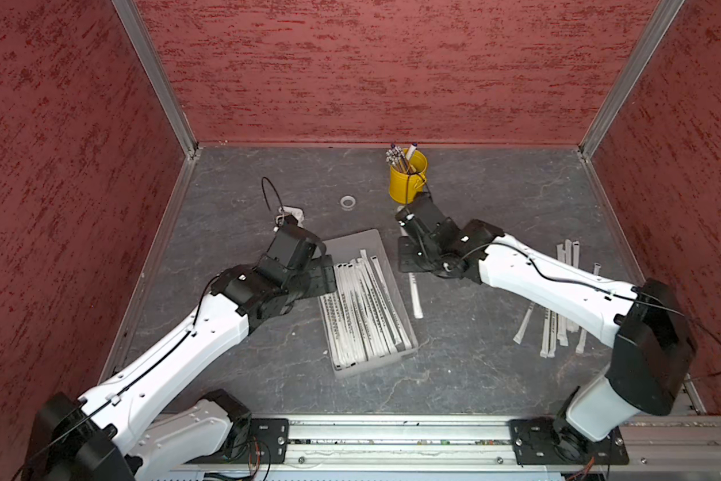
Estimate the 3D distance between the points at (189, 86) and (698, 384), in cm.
136.7
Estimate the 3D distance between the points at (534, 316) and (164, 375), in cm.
74.5
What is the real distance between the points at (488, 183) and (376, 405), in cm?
63.6
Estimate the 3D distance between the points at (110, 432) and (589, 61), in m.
1.172
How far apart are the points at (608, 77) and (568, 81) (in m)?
0.097
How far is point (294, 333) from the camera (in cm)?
88.2
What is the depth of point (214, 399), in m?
0.661
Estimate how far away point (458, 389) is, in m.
0.818
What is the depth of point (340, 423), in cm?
78.8
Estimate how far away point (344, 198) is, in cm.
110.9
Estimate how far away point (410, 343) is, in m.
0.862
